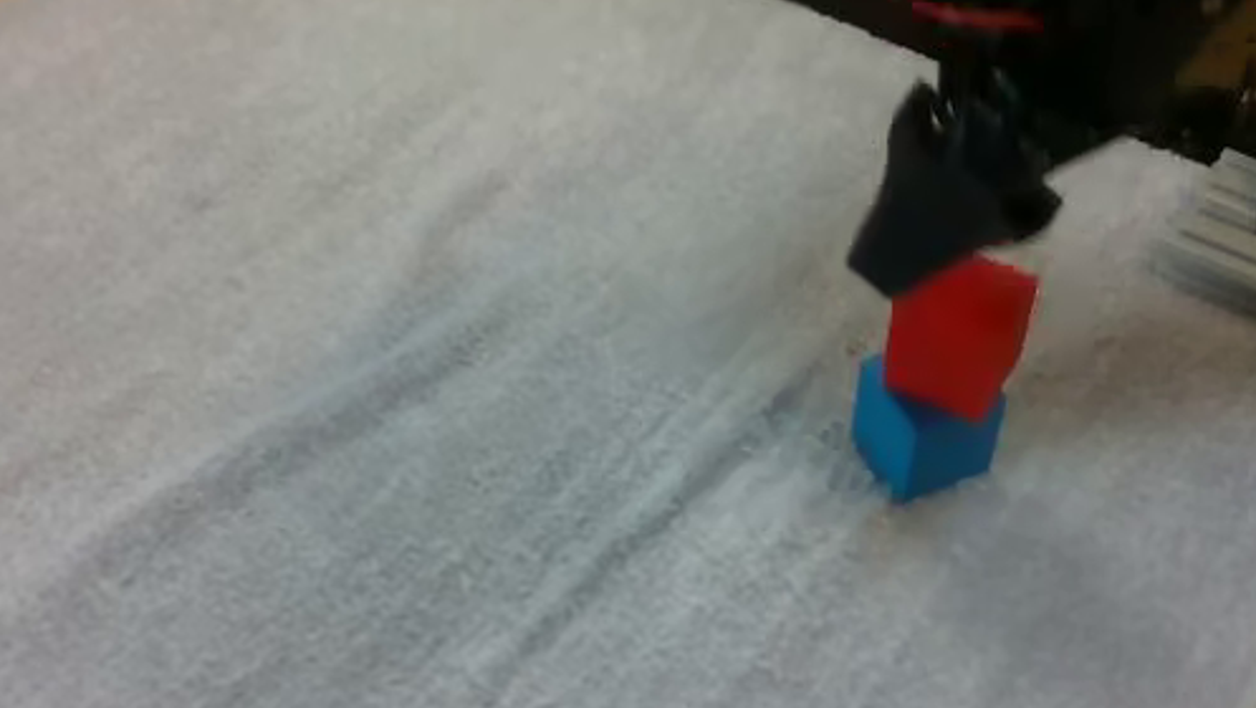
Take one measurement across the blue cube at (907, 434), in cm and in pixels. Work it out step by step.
Real span ≈ 5.6 cm
Edges: (852, 417), (992, 461)
Span in pixels = √((992 - 852)² + (461 - 417)²) = 147 px
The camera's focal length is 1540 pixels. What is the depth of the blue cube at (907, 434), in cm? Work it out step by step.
Depth = focal length · real span / span in pixels = 1540 · 5.6 / 147 = 58.7 cm
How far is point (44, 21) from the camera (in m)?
0.753
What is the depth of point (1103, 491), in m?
0.597
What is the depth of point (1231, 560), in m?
0.578
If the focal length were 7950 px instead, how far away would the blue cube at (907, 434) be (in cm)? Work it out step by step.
Depth = focal length · real span / span in pixels = 7950 · 5.6 / 147 = 302.9 cm
